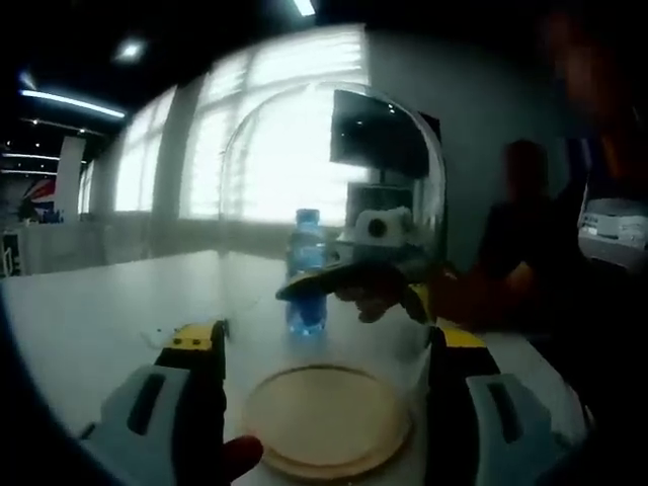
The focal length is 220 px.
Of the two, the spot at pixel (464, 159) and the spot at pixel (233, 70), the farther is the spot at pixel (233, 70).
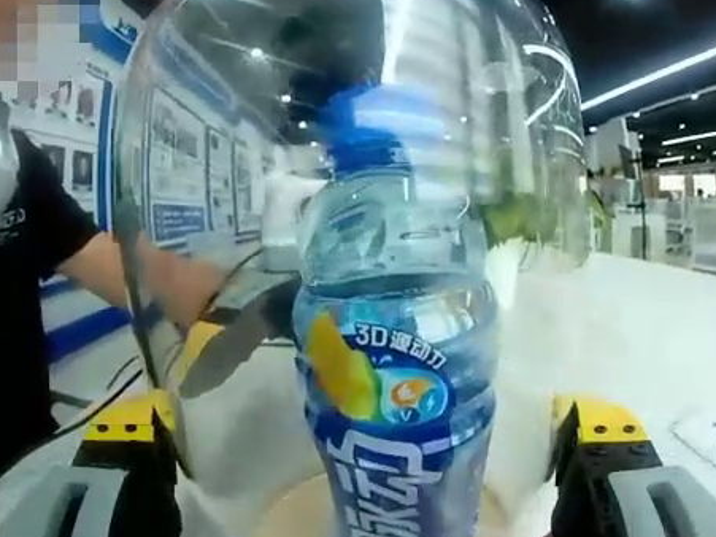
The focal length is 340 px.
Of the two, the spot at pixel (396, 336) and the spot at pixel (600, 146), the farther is the spot at pixel (600, 146).
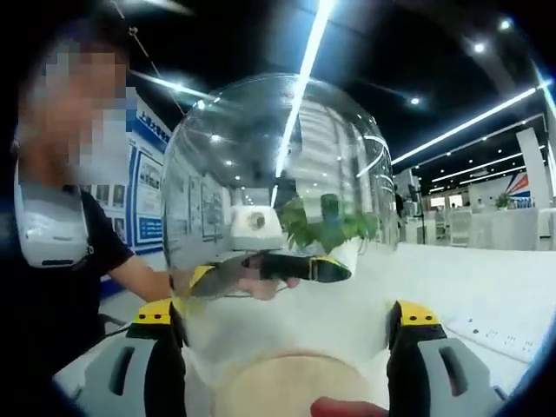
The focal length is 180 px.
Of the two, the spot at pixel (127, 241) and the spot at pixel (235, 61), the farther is the spot at pixel (235, 61).
